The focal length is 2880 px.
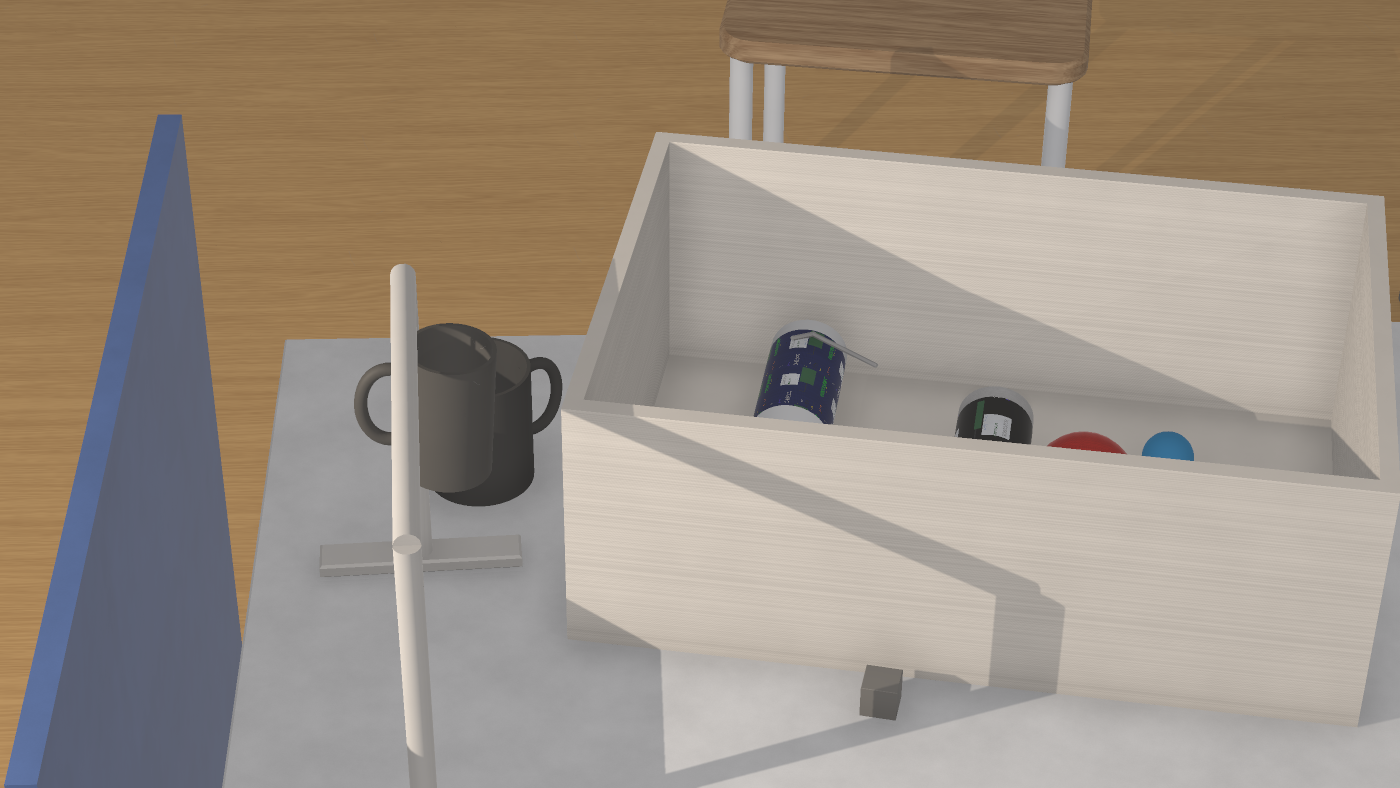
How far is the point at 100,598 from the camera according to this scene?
6.567 ft

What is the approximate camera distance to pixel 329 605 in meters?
2.256

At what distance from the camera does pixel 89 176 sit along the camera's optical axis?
4034mm

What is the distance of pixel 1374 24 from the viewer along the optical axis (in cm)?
441.7

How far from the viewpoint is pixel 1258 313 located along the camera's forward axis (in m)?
2.408

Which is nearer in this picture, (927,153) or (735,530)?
(735,530)

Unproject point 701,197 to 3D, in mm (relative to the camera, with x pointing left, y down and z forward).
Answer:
(-1, -166, 2431)

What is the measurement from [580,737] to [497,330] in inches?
64.63

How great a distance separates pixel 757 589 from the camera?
216.5cm

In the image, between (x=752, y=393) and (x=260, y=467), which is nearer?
(x=752, y=393)

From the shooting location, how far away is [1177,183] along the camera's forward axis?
2.355 metres

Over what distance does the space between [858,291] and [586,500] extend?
0.421 m

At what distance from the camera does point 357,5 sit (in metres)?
4.446

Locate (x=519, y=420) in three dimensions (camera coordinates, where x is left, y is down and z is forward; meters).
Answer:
(0.146, 0.021, 2.330)

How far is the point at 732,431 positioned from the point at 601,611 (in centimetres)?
20.8

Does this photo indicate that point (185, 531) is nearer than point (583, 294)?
Yes

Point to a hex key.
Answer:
(835,346)

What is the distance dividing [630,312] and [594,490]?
204 mm
